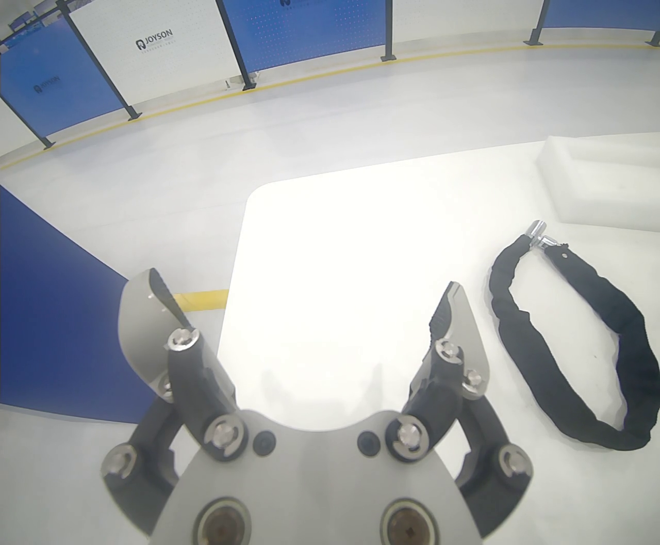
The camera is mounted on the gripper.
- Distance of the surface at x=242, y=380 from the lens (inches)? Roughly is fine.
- 12 in.
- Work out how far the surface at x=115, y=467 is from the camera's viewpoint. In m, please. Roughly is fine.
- 0.06 m.
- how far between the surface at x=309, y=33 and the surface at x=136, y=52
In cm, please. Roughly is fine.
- 183 cm.
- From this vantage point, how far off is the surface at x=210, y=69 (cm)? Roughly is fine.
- 257 cm.
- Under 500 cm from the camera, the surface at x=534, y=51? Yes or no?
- Yes.
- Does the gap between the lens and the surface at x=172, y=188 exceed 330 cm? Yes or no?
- No.
